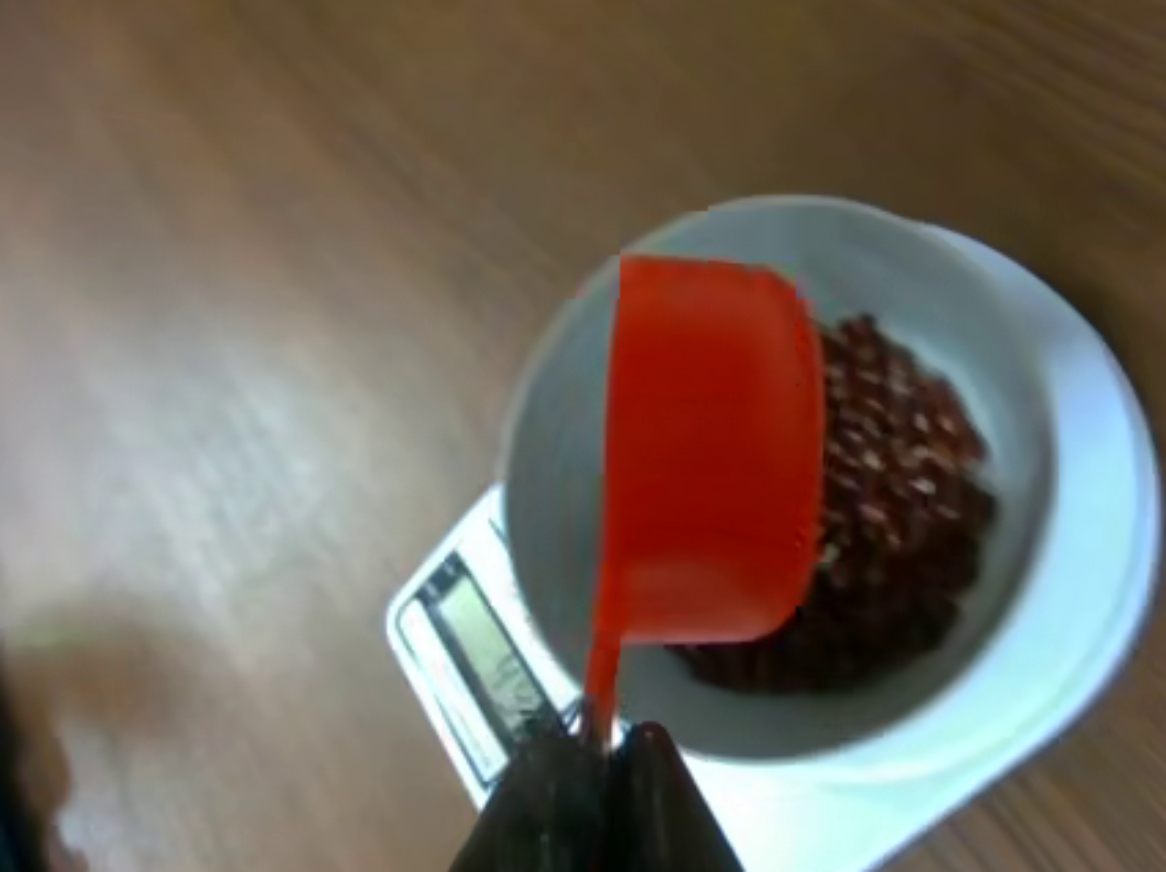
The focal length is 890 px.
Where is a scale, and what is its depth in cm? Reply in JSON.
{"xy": [818, 829], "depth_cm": 22.3}
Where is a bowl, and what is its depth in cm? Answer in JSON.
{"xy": [868, 264], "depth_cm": 20.0}
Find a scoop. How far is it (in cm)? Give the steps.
Location: (714, 355)
Opposite edges: (604, 496), (818, 512)
Size in the image = √((818 − 604)² + (512 − 496)²) = 215 px
Real size ≈ 2.5 cm
Depth = focal length × real size / size in the image = 890 × 2.5 / 215 = 10.3 cm
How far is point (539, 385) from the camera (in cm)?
21.5
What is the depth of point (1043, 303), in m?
0.210
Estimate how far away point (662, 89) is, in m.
0.322
